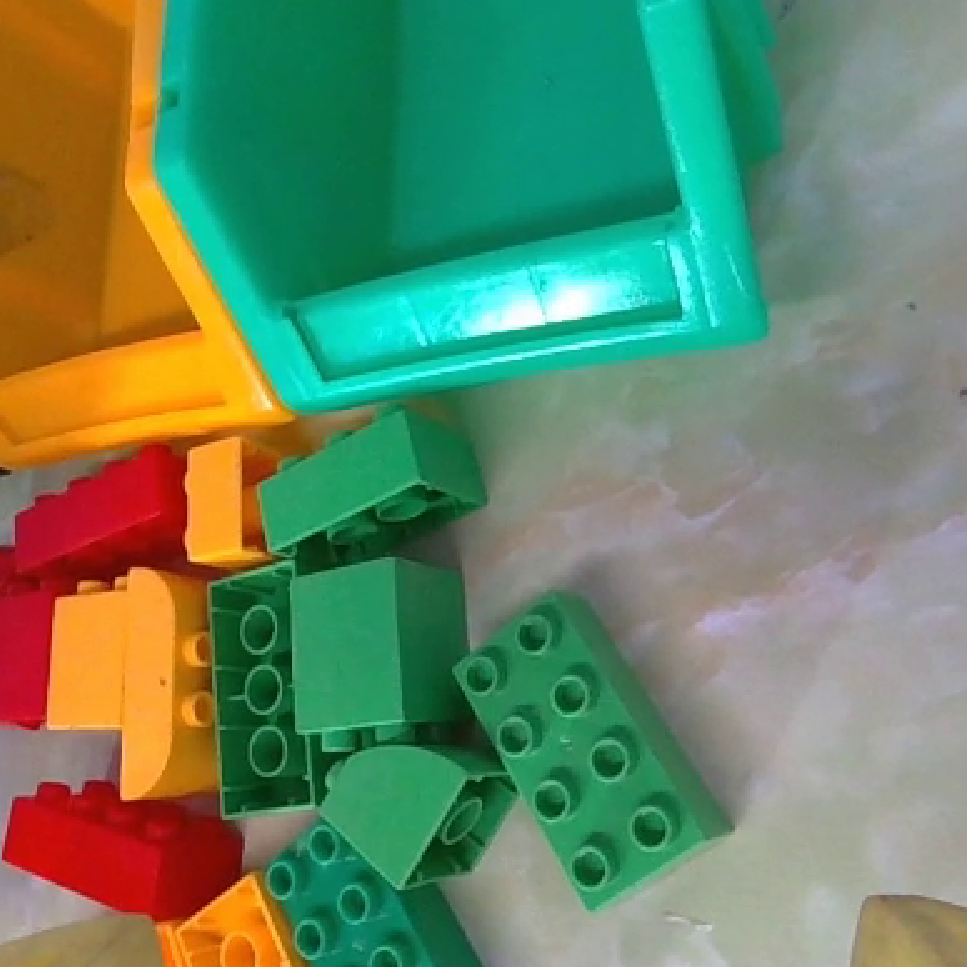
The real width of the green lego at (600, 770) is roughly 0.04 m.
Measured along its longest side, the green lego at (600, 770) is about 0.06 m.
